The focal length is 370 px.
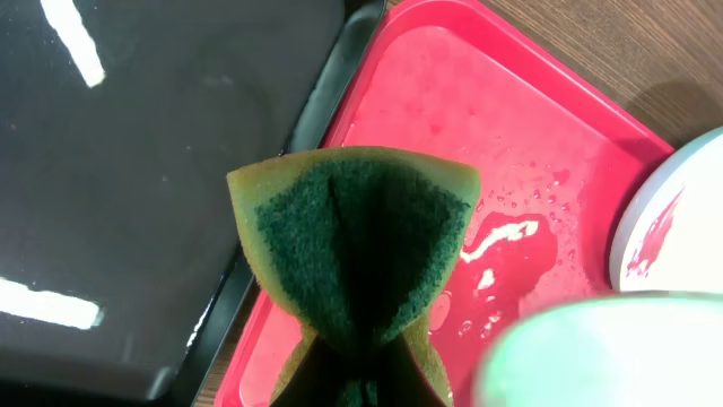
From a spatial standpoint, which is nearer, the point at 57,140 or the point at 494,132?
the point at 57,140

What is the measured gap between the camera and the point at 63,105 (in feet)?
0.530

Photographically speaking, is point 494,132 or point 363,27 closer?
point 363,27

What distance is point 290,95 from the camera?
189 millimetres

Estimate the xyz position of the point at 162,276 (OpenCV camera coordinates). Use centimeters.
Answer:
(-10.7, 3.8, 19.3)

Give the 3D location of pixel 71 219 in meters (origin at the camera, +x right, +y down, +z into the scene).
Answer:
(-0.140, 0.007, 0.174)

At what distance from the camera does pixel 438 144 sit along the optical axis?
0.223m

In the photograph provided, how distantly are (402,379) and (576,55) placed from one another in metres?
0.257

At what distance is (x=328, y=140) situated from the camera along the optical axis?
188 mm

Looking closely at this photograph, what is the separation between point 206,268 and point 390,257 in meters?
0.160

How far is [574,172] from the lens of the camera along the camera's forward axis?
26.2 centimetres

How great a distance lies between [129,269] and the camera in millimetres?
187

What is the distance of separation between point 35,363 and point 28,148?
0.361ft

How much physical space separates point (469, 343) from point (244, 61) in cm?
24.1

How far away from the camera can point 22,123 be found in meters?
0.159

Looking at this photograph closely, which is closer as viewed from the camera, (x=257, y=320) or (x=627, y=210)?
(x=257, y=320)

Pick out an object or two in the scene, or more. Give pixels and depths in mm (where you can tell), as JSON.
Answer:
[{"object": "small puddle", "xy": [503, 239], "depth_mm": 257}, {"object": "folded yellow-green sponge", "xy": [356, 242]}]

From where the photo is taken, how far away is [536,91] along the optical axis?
0.234 m
